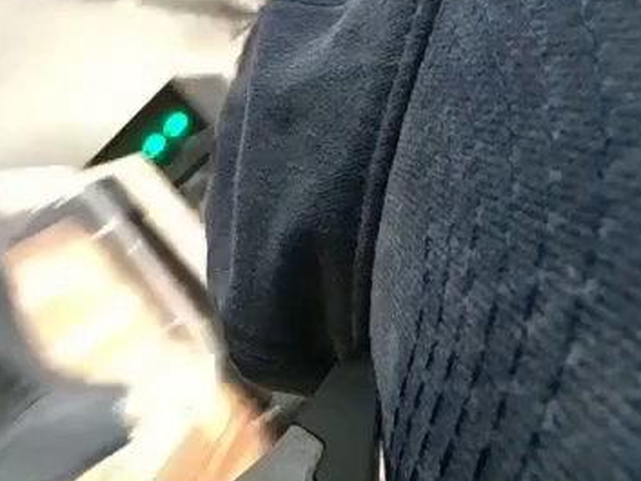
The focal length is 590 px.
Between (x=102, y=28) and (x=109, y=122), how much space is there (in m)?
0.771

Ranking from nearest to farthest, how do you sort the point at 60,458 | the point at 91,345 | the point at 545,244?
the point at 545,244
the point at 60,458
the point at 91,345

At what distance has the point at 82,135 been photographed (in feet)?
7.510

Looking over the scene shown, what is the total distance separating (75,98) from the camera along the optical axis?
7.871 ft

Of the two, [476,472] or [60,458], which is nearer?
[476,472]

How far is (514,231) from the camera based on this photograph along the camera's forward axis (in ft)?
0.208

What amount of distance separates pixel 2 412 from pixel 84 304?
0.239 m

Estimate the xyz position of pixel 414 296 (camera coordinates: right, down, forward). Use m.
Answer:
(0.013, 0.008, 0.078)

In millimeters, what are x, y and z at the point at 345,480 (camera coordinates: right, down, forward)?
(3, 25, 60)

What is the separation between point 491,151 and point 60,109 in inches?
97.02

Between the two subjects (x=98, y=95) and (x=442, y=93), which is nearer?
(x=442, y=93)

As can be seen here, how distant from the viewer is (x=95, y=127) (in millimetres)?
2382

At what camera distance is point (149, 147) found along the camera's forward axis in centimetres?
201.0

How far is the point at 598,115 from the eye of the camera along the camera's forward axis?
0.187ft

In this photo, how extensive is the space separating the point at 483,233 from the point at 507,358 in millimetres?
15

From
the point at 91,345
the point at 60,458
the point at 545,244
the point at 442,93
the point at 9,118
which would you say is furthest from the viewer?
the point at 9,118

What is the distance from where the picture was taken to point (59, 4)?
2.804m

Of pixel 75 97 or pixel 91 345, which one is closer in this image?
pixel 91 345

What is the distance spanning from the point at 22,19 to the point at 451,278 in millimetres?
2833

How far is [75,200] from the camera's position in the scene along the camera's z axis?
0.642m

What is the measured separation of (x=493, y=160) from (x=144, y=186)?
0.751 meters

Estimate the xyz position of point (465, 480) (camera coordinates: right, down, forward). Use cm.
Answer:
(1.6, 2.6, 6.2)

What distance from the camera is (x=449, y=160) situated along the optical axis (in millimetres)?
76
